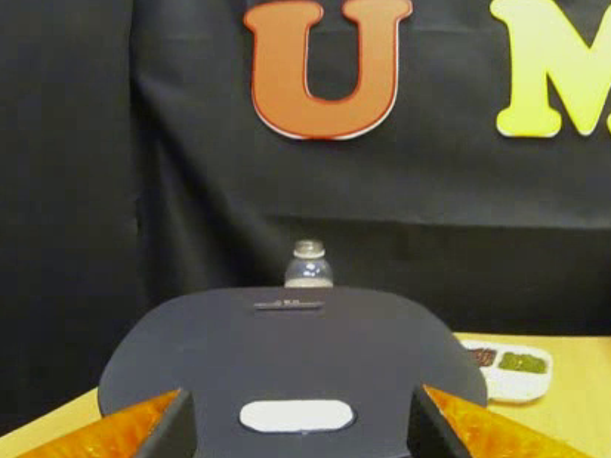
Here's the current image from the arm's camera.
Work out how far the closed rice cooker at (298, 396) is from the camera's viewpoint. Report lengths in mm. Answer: About 235 mm from the camera.
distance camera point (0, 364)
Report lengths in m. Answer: Close to 0.704 m.
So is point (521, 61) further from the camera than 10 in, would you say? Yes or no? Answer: yes
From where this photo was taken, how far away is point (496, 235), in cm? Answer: It's about 76.5 cm away.
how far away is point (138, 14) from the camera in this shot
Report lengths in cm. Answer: Close to 85.4 cm.
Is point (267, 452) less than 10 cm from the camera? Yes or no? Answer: no
